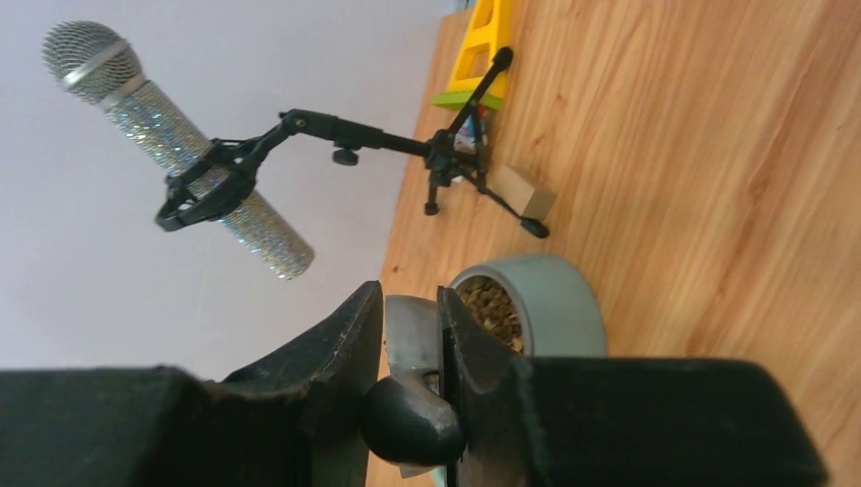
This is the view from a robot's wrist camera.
For the wooden block located at 530,198, is its width over 1.1 cm? Yes or no?
Yes.
I want to know how far the wooden block located at 530,198 is from the camera. In centimetres, please.
34.0 cm.
